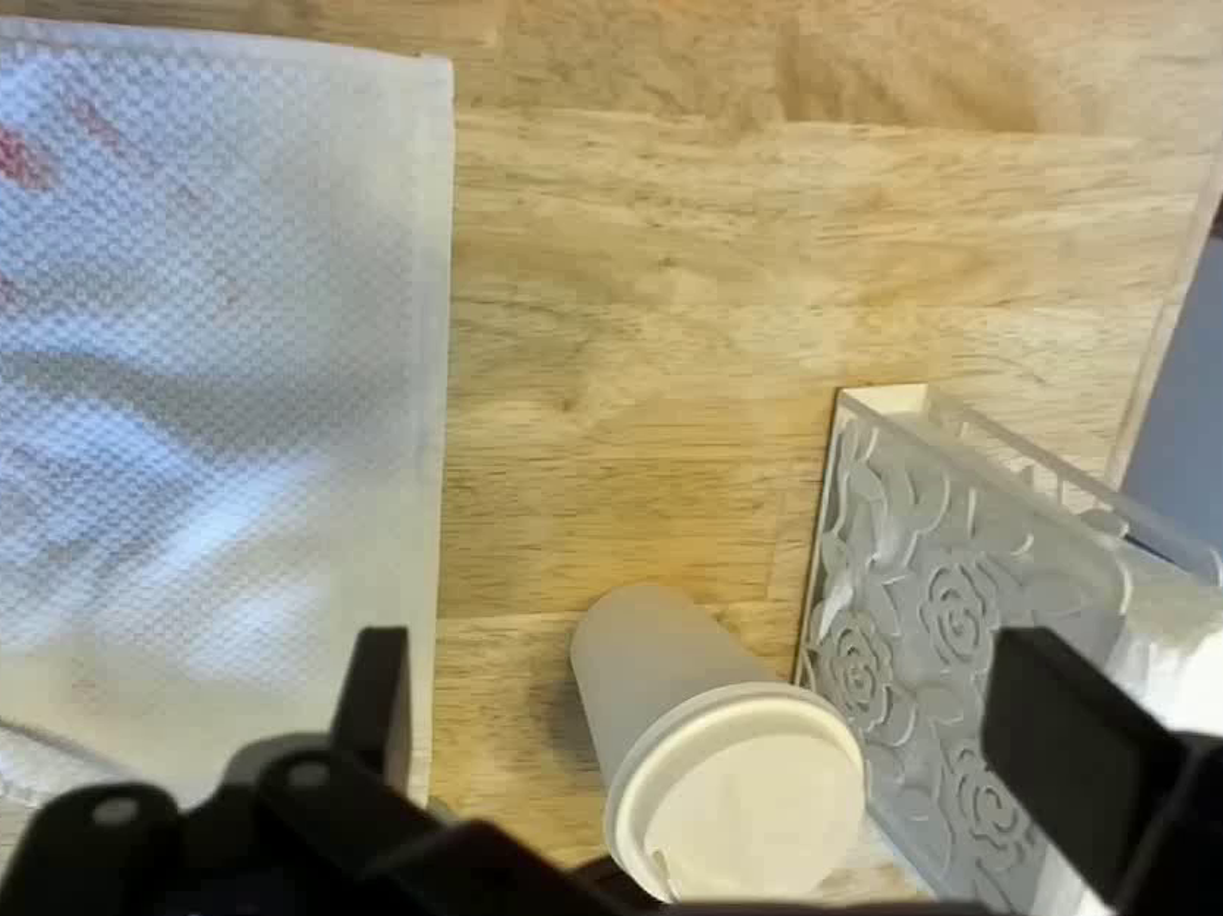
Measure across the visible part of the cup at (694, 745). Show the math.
Physical size: about 8.4 cm
Edge pixels: (599, 763), (840, 718)
Size in pixels = sqrt((840 - 599)^2 + (763 - 718)^2) = 245 px
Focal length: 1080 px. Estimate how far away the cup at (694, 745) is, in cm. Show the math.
Distance from the camera = focal length * physical size / size in pixels = 1080 * 8.4 / 245 = 37.0 cm
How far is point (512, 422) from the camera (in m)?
0.40
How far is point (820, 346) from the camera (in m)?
0.42
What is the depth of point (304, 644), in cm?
42.4
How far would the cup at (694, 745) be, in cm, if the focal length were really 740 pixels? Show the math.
Distance from the camera = focal length * physical size / size in pixels = 740 * 8.4 / 245 = 25.4 cm
